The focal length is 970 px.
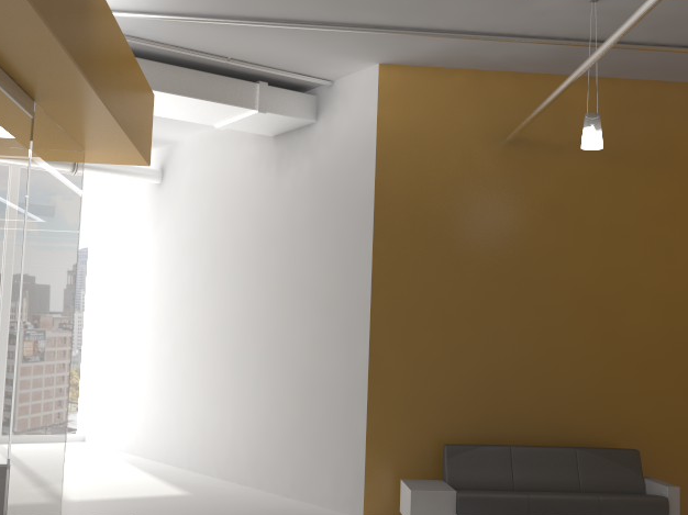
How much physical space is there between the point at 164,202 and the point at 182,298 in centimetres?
163

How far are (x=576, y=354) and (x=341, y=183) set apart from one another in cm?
297

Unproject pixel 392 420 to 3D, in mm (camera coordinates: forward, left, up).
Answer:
(9490, -478, -1585)

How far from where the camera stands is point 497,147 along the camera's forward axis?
9.82 m

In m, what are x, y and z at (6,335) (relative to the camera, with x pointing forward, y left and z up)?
(6.58, 2.25, -0.52)

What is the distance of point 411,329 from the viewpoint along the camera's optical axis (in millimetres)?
9583

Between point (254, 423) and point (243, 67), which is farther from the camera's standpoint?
point (254, 423)

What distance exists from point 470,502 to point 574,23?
4.25 metres

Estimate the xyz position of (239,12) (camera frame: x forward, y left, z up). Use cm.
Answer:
(852, 91, 213)

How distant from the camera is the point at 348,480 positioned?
9634mm

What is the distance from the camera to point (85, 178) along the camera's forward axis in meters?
16.4

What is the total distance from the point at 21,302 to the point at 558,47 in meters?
5.32

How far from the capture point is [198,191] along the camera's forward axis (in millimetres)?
13201

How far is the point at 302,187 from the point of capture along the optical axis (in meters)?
10.9

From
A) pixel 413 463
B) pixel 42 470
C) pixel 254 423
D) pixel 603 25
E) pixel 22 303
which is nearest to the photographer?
pixel 22 303

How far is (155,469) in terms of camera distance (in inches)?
501

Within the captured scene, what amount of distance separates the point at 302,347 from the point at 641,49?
15.2ft

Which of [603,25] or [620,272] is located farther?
[620,272]

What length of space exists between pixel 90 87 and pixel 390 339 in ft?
13.7

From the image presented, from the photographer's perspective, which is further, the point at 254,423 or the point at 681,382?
the point at 254,423

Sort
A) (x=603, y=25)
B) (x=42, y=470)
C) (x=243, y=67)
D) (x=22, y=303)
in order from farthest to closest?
(x=243, y=67)
(x=603, y=25)
(x=42, y=470)
(x=22, y=303)

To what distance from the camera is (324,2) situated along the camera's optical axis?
8.18 metres

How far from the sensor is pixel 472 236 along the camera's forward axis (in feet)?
31.9
